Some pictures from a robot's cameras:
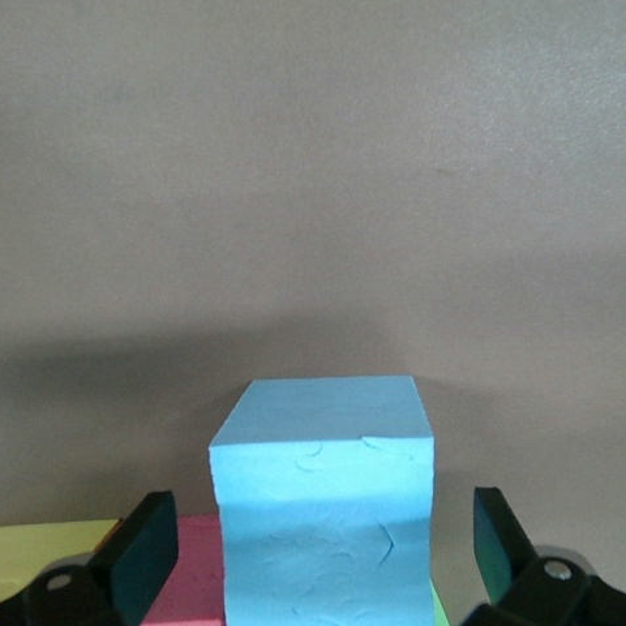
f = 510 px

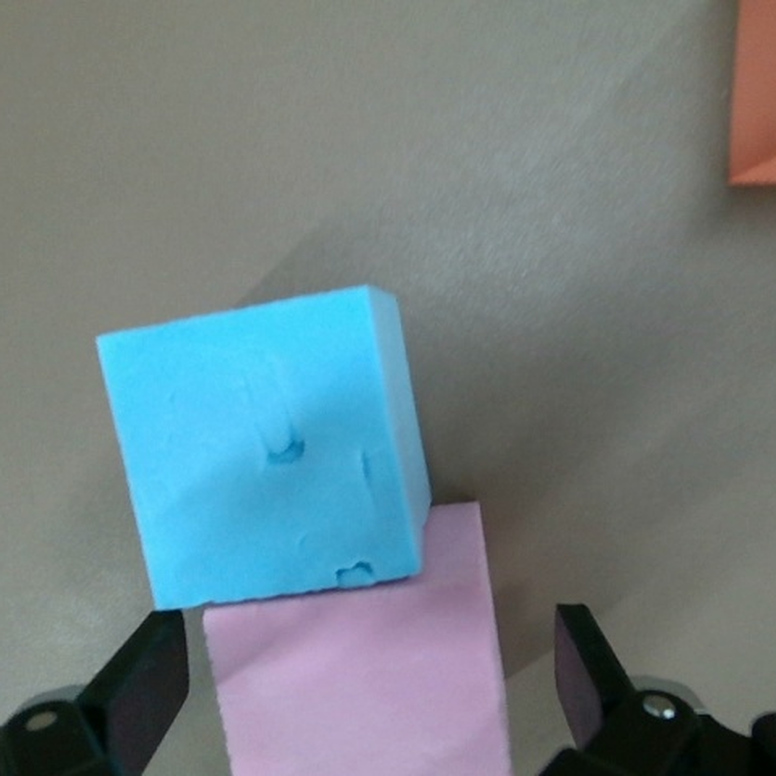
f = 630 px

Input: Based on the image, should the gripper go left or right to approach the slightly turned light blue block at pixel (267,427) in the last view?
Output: left
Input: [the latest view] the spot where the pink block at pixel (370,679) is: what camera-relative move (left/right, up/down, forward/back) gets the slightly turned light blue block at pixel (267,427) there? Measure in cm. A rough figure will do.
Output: 2 cm to the right, 6 cm down, 0 cm forward
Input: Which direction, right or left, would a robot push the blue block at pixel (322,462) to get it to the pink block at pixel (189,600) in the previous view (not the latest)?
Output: left
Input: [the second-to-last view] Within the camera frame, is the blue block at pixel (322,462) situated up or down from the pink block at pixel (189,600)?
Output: up
